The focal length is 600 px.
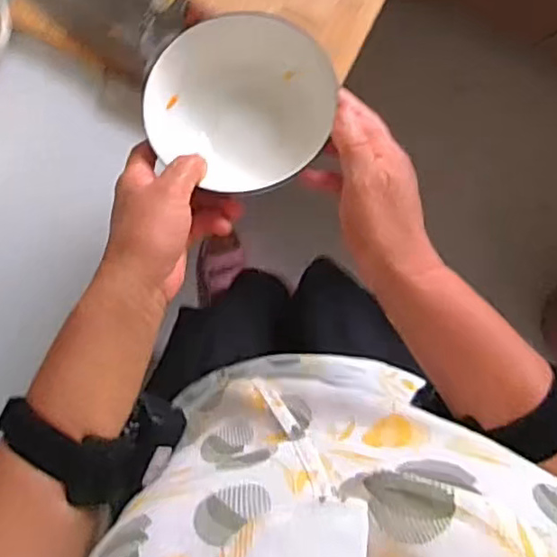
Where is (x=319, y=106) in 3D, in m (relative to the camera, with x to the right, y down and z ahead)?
(0.031, -0.138, 0.463)

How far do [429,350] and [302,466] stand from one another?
0.130 meters

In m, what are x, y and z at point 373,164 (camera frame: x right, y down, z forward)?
(0.058, -0.076, 0.384)

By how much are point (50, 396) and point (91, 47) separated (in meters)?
0.347

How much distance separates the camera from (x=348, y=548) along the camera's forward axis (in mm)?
225

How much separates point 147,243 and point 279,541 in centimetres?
19.6

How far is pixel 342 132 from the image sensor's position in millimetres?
392

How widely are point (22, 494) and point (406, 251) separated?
0.854 feet

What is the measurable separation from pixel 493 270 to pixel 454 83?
2.390ft

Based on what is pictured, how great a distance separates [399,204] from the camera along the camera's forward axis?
38.0 centimetres

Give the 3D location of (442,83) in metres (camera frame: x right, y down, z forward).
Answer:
(0.582, -0.726, 2.165)

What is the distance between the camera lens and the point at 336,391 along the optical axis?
1.224 feet

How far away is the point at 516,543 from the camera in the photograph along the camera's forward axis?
0.244 m

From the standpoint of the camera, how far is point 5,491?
36.5 cm

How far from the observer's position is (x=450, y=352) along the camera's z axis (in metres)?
0.389

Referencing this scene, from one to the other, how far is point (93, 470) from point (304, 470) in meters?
0.132

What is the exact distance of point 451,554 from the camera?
24.3 cm

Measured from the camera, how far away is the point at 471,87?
213.0cm
